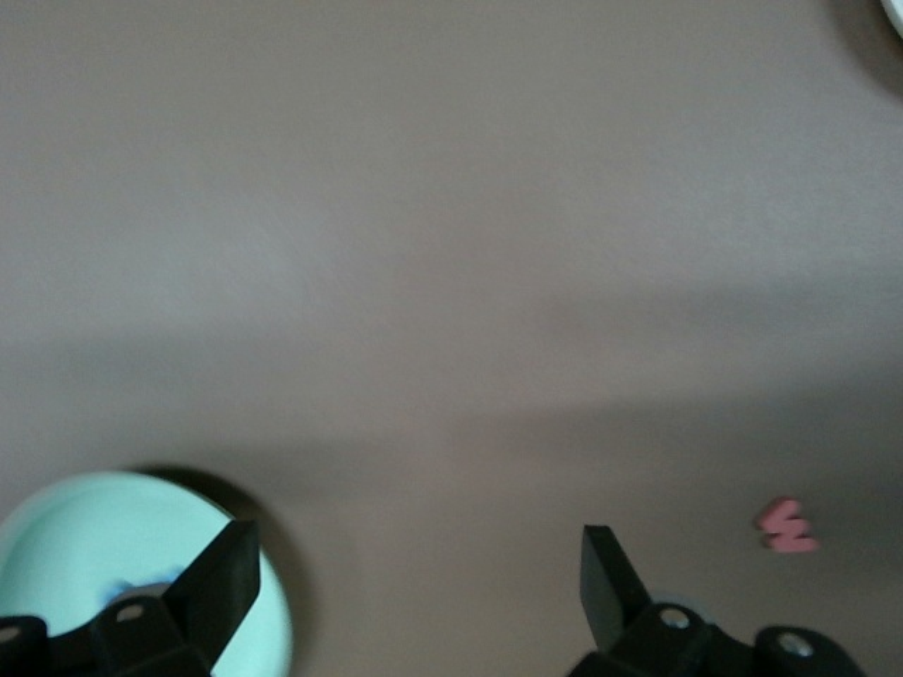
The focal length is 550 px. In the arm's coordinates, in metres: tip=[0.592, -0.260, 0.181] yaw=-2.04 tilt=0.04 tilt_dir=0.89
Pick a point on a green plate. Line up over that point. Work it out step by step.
Green plate: at (85, 564)
Going straight down, the gripper lands at: (452, 418)
Gap right in the picture: about -0.252 m
Gap up in the picture: about -0.101 m
Picture right, in the arm's axes = (cos(yaw), sin(yaw)) = (cos(-2.04), sin(-2.04)) = (-0.452, -0.892)
Picture up, in the arm's axes = (-sin(yaw), cos(yaw)) = (0.892, -0.452)
Move = gap right * picture right + gap up * picture up = -0.252 * (-0.452, -0.892) + (-0.101) * (0.892, -0.452) = (0.024, 0.270) m
New position = tip + move = (0.592, -0.260) + (0.024, 0.270) = (0.616, 0.010) m
Distance to move = sqrt(0.024^2 + 0.270^2) = 0.271 m
Already lined up (within 0.02 m)? 0.271 >= 0.02, so no
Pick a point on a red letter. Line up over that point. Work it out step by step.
Red letter: at (788, 525)
Going straight down, the gripper lands at: (452, 418)
Gap right in the picture: about 0.210 m
Gap up in the picture: about -0.069 m
Picture right, in the arm's axes = (cos(yaw), sin(yaw)) = (cos(-2.04), sin(-2.04)) = (-0.452, -0.892)
Picture up, in the arm's axes = (-sin(yaw), cos(yaw)) = (0.892, -0.452)
Move = gap right * picture right + gap up * picture up = 0.210 * (-0.452, -0.892) + (-0.069) * (0.892, -0.452) = (-0.156, -0.156) m
New position = tip + move = (0.592, -0.260) + (-0.156, -0.156) = (0.436, -0.416) m
Distance to move = sqrt((-0.156)^2 + (-0.156)^2) = 0.221 m
Already lined up (within 0.02 m)? 0.221 >= 0.02, so no
